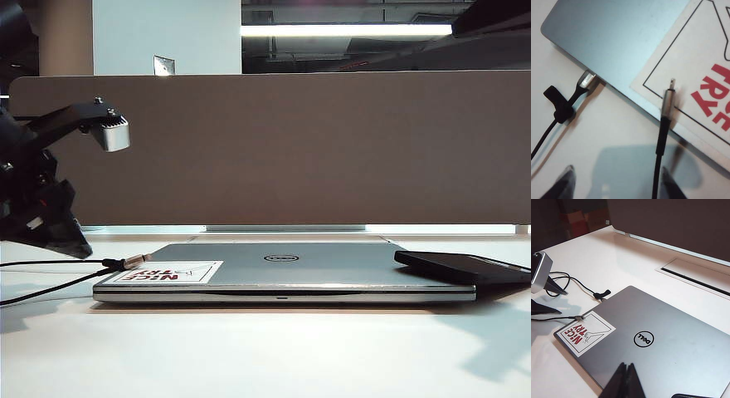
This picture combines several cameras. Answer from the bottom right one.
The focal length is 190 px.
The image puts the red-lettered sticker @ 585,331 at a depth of 39.7 centimeters.
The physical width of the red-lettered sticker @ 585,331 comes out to 9.0 centimeters.
